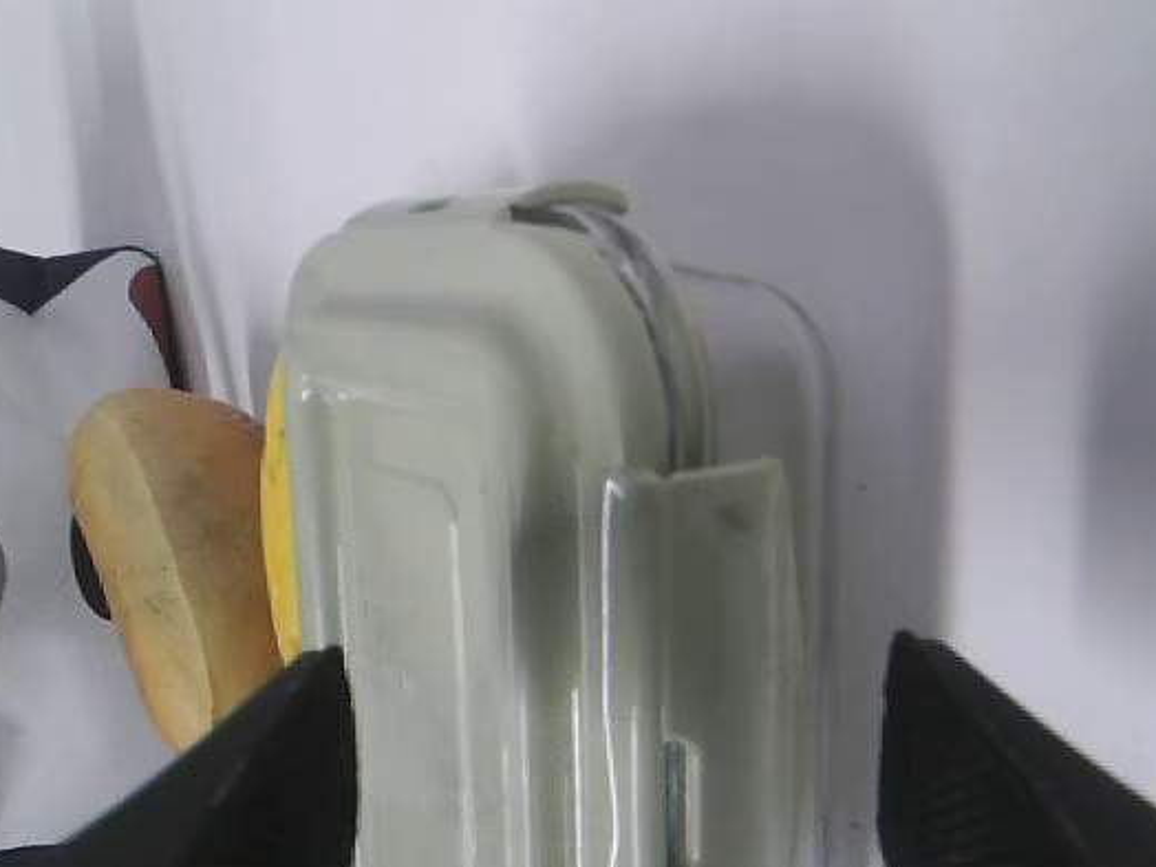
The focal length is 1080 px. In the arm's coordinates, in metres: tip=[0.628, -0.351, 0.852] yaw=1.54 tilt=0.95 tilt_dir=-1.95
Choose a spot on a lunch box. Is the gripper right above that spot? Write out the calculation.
Lunch box: pixel (557, 665)
Where the gripper would land: (959, 621)
Error right in the image ~ -0.021 m
Error up in the image ~ -0.001 m
Image right, in the arm's axes = (cos(yaw), sin(yaw)) = (cos(1.54), sin(1.54)) = (0.031, 1.000)
Image up, in the arm's axes = (-sin(yaw), cos(yaw)) = (-1.000, 0.031)
Move = error right * image right + error up * image up = -0.021 * (0.031, 1.000) + (-0.001) * (-1.000, 0.031) = (0.000, -0.021) m
Goal = tip + move = (0.628, -0.351) + (0.000, -0.021) = (0.628, -0.372) m
Length of the move = sqrt(0.000**2 + (-0.021)**2) = 0.021 m
Lined up (within 0.02 m)? 0.021 >= 0.02, so no
